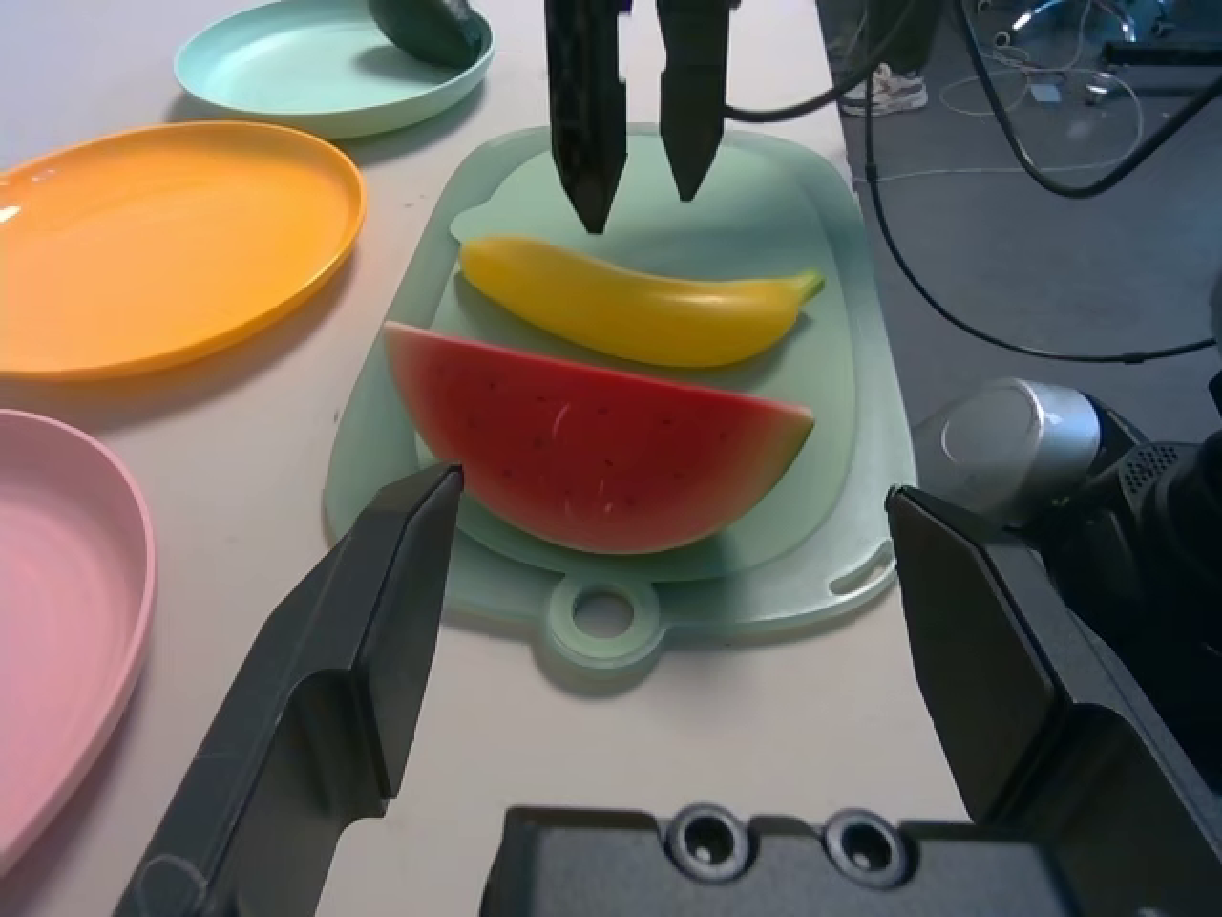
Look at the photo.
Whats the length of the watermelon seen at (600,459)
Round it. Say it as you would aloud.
Eleven centimetres
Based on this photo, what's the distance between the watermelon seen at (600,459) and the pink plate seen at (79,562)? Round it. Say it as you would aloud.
Eighteen centimetres
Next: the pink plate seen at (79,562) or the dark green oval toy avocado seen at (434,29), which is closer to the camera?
The pink plate
